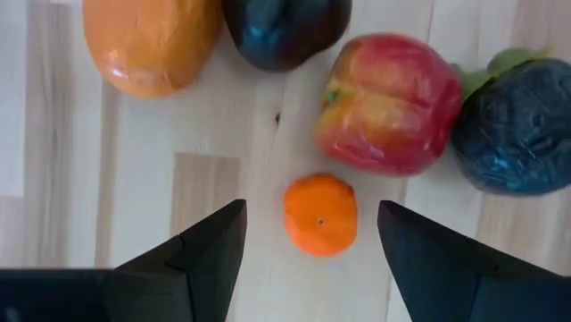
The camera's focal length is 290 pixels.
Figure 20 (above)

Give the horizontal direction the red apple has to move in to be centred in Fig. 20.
left
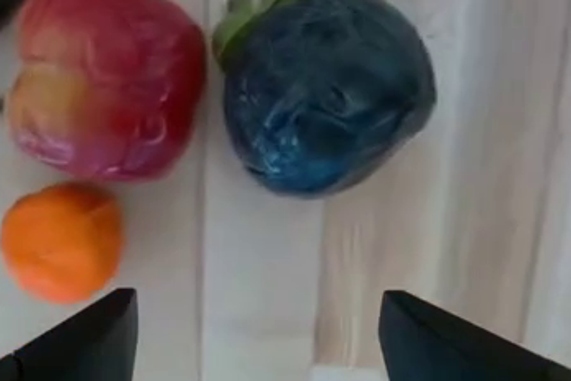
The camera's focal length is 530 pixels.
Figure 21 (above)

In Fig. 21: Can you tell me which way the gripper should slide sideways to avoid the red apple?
right
